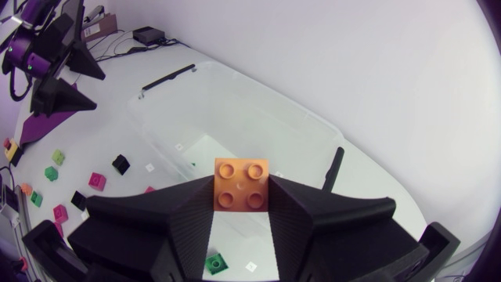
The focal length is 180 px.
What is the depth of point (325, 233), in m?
0.039
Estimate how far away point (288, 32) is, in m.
0.465
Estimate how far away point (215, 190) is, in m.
0.096
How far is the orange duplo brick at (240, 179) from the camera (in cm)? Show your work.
Actual size ≈ 3.1 cm
Edge pixels: (240, 212), (241, 158)
Apparent size = sqrt((241 - 240)^2 + (212 - 158)^2) = 54 px
Depth = focal length * actual size / apparent size = 180 * 3.1 / 54 = 10.3 cm
